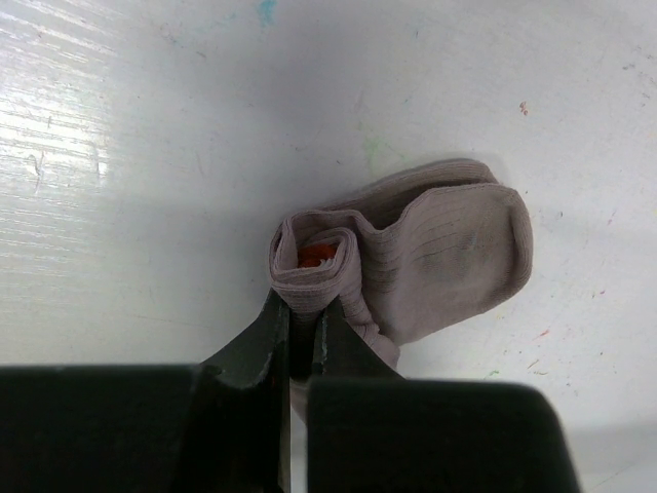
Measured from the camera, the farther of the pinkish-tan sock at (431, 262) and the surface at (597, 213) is the surface at (597, 213).
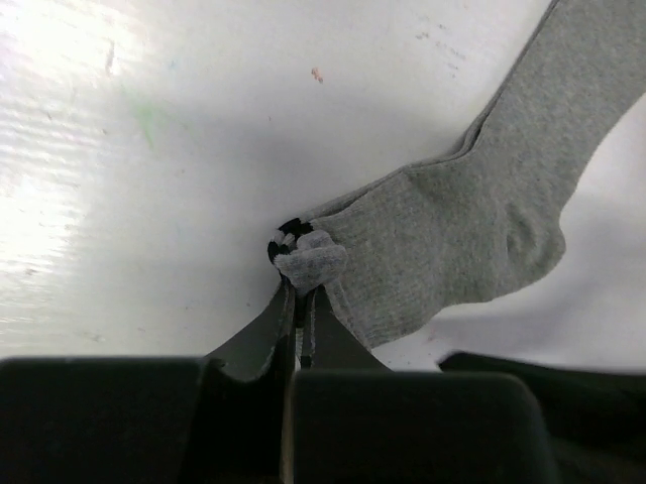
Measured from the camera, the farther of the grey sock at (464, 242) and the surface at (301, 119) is the grey sock at (464, 242).
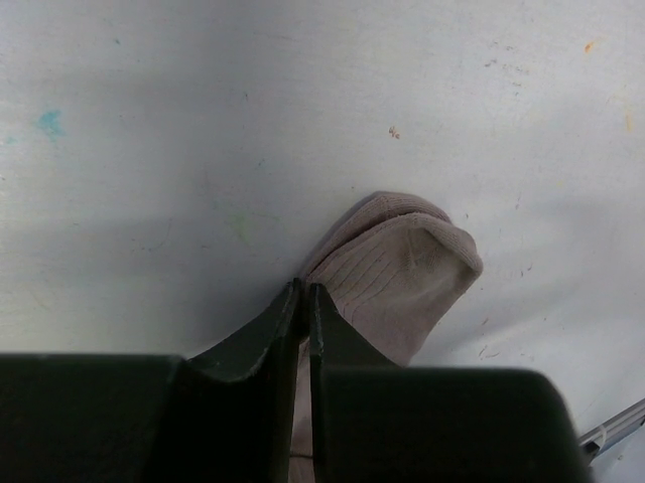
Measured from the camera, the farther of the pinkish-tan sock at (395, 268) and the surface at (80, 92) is the pinkish-tan sock at (395, 268).
